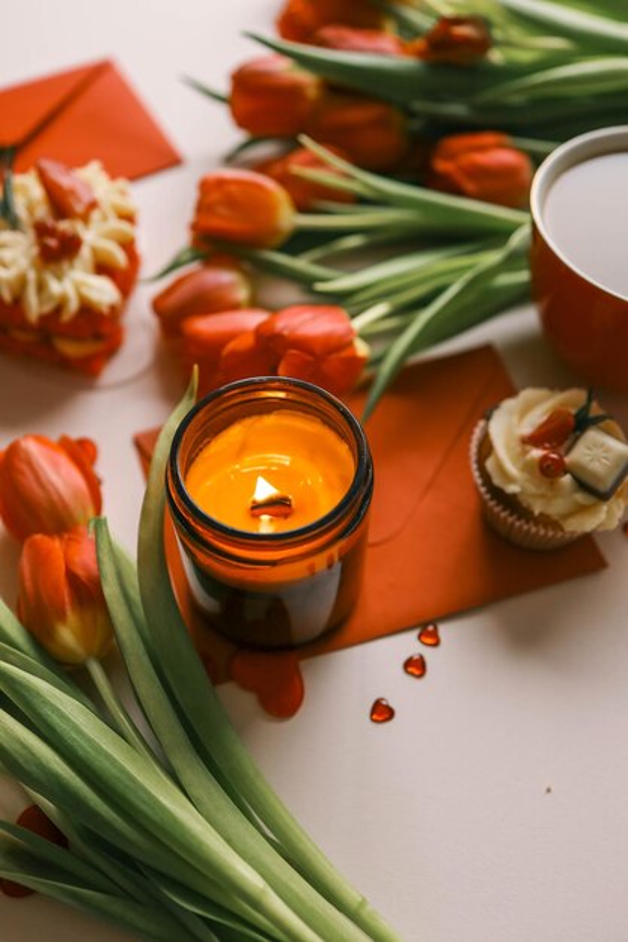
closer one? the green leaf at x=389, y=72 / the amber glass candle jar
Answer:
amber glass candle jar
Say the depth of the red envelope at x=420, y=515. (in meters) Leave out the unit.
Answer:
0.666
At what distance from the camera does the cupcake paper liner appear, in meters? Leave out the unit.
Answer:
0.642
